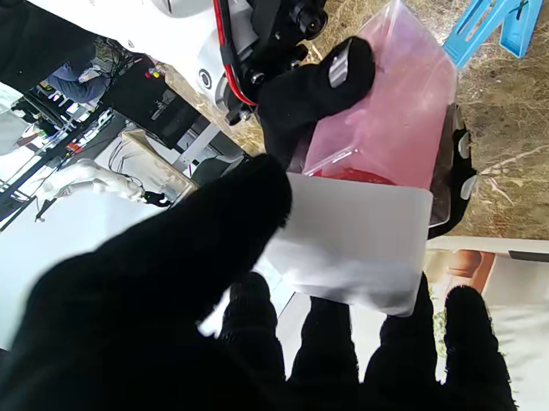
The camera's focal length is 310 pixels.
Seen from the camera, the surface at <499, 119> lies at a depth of 0.36 meters.
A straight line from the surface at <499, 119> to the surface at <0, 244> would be 4.03 meters long.
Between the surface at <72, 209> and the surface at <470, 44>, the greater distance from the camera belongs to the surface at <72, 209>.
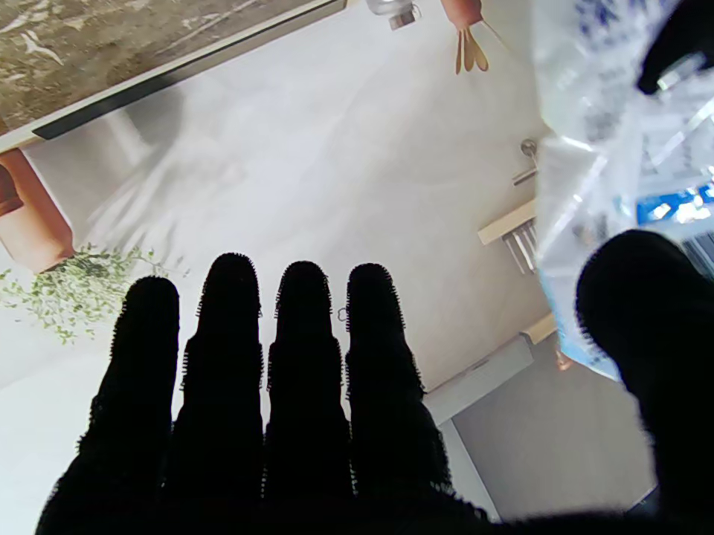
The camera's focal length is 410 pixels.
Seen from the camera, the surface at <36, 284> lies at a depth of 0.51 meters.
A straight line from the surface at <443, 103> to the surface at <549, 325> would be 0.44 meters long.
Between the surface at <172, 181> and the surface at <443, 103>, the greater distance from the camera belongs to the surface at <443, 103>.
